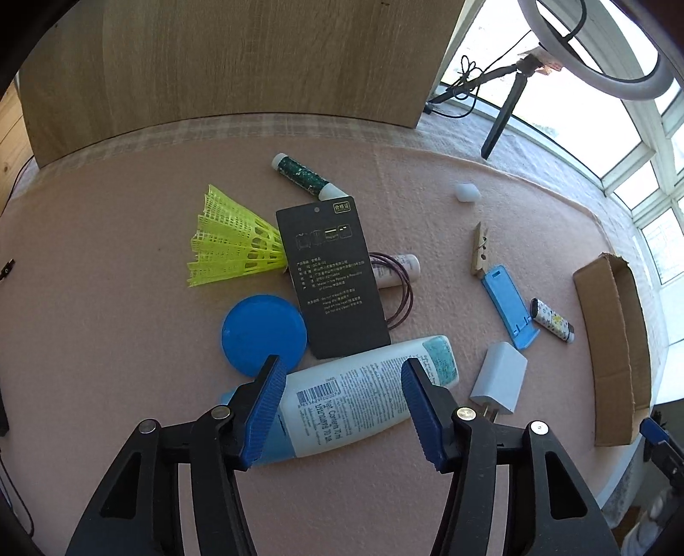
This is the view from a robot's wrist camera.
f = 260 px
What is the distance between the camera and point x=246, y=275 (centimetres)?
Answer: About 16.5 centimeters.
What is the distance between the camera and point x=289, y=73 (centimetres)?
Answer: About 19.7 centimeters.
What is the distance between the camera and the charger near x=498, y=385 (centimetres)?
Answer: About 15.3 centimeters.
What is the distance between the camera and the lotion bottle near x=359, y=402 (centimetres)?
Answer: About 12.6 centimeters.
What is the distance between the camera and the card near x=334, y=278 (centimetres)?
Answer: About 15.6 centimeters.
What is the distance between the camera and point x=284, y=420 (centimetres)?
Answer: About 11.4 centimeters.
